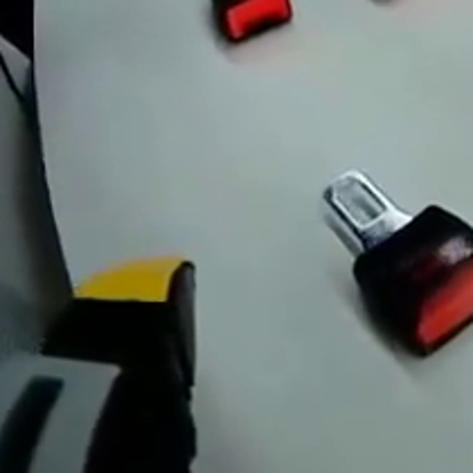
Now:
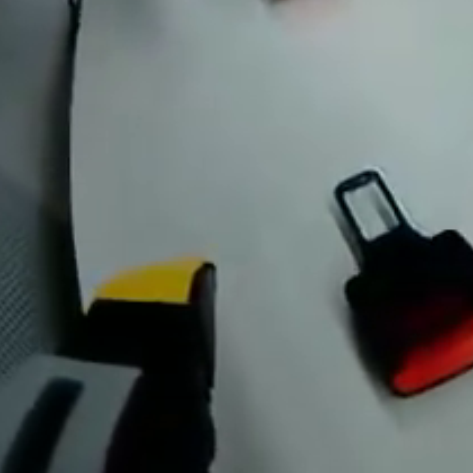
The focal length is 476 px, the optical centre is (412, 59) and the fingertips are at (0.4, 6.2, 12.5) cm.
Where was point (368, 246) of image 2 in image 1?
[362, 234]
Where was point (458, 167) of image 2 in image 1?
[421, 162]
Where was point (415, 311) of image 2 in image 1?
[419, 270]
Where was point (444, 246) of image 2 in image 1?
[429, 220]
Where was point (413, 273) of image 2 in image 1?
[410, 241]
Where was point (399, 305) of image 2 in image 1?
[404, 275]
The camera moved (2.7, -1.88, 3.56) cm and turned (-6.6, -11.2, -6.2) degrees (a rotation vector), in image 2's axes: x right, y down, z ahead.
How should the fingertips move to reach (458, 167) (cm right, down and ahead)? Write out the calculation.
Match in image 1: (421, 162)
Lens distortion: small
With the camera's turn undone = (421, 162) rotated by (6.6, 11.2, 6.2) degrees = (506, 113)
Disparity in y = 113 - 167 = -54 px
Pixels from centre = 113 - 59 = 54 px
Depth = (focal length · move down - pixels from centre · move ahead) / disparity = (476 · (-1.88) - 54 · 3.56) / (-54) = (-894.88 - 192.24) / (-54) = -1087.12 / (-54) = 20.1 cm
Right of the camera = (x - centre x) · depth / focal length = (458 - 412) · 20.1 / 476 = 1.9 cm
Down from the camera = (y - centre y) · depth / focal length = (167 - 59) · 20.1 / 476 = 4.6 cm
From the fingertips = (right, down, depth) - fingertips = (1.9, 4.6, 20.1) - (0.4, 6.2, 12.5) = (1.5, -1.6, 7.6) cm
Between the fingers? no
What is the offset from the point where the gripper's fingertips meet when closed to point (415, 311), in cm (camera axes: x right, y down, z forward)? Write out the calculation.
Match in image 1: (419, 270)
Lens distortion: too large to triangulate
Depth ≈ 13.3 cm
Right of the camera ≈ 0.1 cm
Down from the camera ≈ 7.8 cm
From the fingertips = (right, down, depth) - fingertips = (0.1, 7.8, 13.3) - (0.4, 6.2, 12.5) = (-0.3, 1.6, 0.8) cm
Between the fingers? maybe
